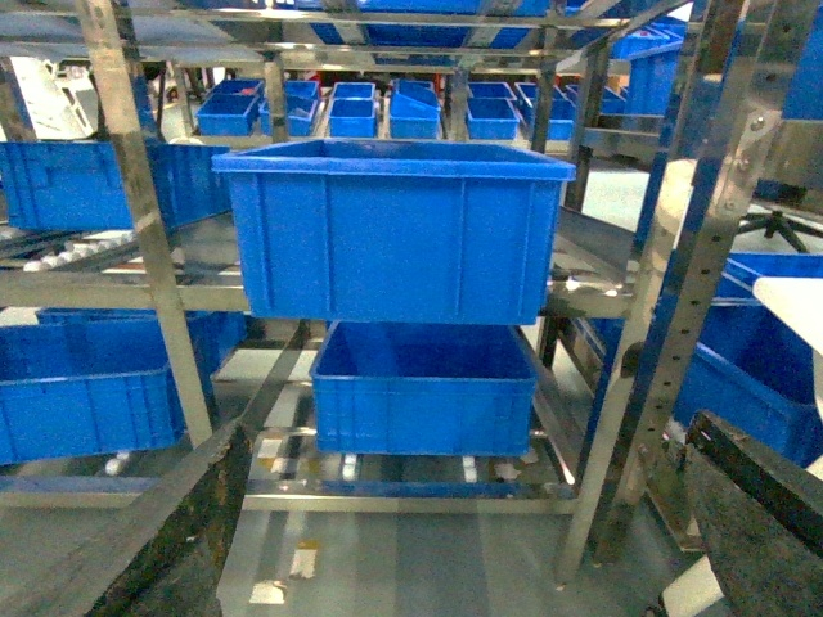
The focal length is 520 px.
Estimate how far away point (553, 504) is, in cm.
93.4
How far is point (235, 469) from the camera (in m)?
0.093
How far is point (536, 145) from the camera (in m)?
1.261
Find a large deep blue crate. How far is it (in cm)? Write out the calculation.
Pixel: (430, 232)
Opposite edges: (237, 227), (551, 234)
Apparent span = sqrt((551 - 237)^2 + (234 - 227)^2) = 314 px
Physical span: about 32.2 cm
Depth = focal length * physical span / apparent span = 520 * 32.2 / 314 = 53.3 cm
